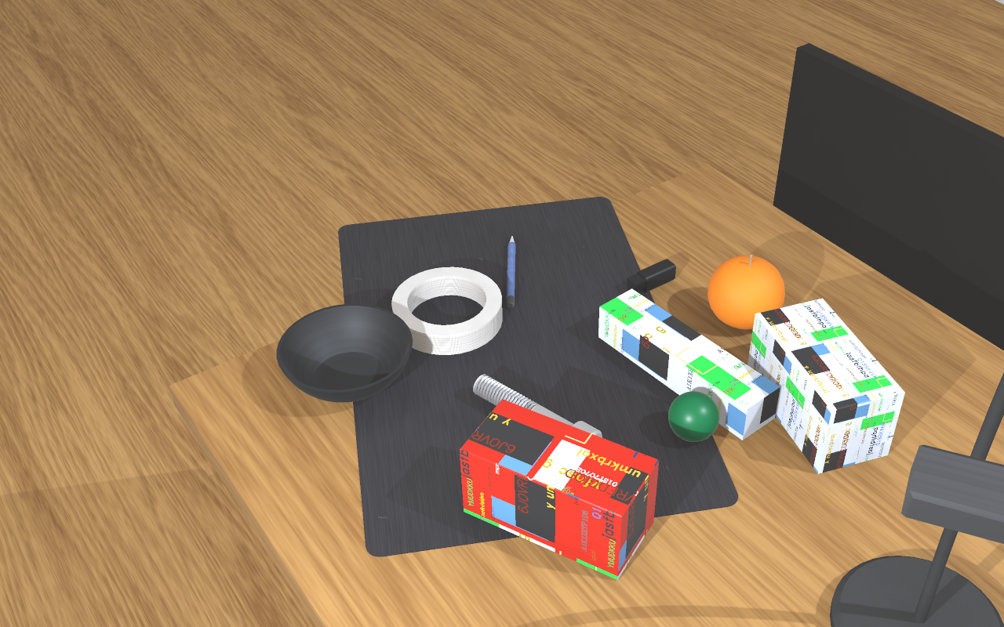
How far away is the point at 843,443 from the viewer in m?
0.912

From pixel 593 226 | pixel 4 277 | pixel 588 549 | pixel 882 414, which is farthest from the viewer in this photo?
pixel 4 277

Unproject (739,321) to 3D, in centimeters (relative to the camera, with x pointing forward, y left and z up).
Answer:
(104.5, -22.0, -0.8)

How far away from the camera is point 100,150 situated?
319.0 centimetres

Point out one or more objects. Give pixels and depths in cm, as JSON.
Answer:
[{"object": "box", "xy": [688, 361], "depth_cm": 98.1}]

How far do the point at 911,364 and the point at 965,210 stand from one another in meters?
0.251

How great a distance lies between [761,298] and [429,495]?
14.01 inches

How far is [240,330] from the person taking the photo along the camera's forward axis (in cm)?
255.0

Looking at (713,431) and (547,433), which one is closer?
(547,433)

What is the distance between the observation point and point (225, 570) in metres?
2.024

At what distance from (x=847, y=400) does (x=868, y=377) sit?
0.114ft

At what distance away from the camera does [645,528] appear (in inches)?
34.35

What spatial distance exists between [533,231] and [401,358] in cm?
25.9

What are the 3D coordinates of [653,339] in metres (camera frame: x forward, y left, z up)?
(1.005, -0.135, -0.023)

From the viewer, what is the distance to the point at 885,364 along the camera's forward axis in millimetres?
1031

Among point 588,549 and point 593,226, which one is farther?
point 593,226

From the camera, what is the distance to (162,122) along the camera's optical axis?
3304 mm

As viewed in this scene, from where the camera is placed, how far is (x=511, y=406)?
0.893m
